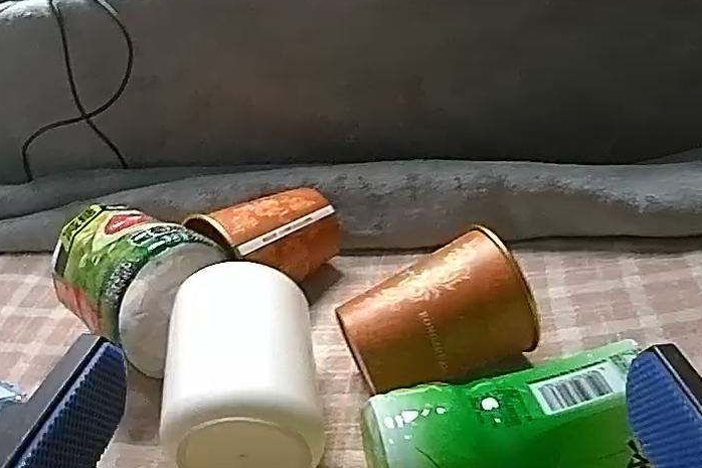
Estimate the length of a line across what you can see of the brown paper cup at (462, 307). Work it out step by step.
True size ≈ 8.5 cm
Endpoints: (356, 362), (524, 277)
Apparent size = √((524 − 356)² + (362 − 277)²) = 188 px
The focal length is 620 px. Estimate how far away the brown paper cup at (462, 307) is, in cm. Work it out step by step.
Depth = focal length × true size ÷ apparent size = 620 × 8.5 ÷ 188 = 28.0 cm
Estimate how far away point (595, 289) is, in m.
0.347
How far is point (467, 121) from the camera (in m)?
0.421
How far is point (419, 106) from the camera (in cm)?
41.9
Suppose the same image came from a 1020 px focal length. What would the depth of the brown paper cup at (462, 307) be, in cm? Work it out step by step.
Depth = focal length × true size ÷ apparent size = 1020 × 8.5 ÷ 188 = 46.1 cm
